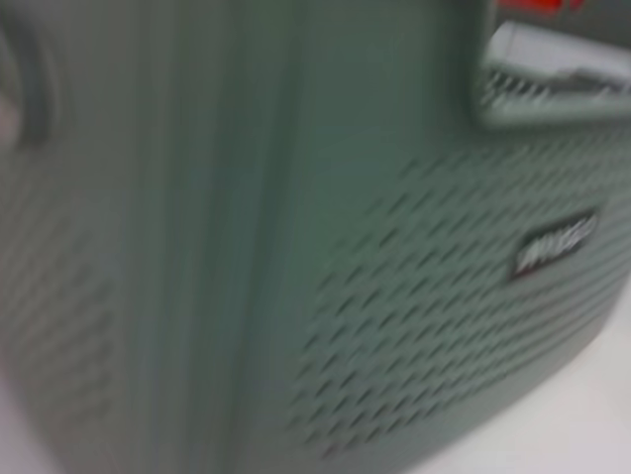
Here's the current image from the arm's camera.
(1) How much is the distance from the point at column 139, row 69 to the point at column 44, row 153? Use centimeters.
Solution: 5.4 centimeters.
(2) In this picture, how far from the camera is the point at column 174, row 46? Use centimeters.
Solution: 12.7 centimeters.
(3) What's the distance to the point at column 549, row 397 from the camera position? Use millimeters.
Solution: 330 millimeters.
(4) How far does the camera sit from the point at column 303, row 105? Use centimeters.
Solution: 13.6 centimeters.
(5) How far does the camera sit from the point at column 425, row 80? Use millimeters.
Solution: 154 millimeters.
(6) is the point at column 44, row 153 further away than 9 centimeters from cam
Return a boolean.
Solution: True
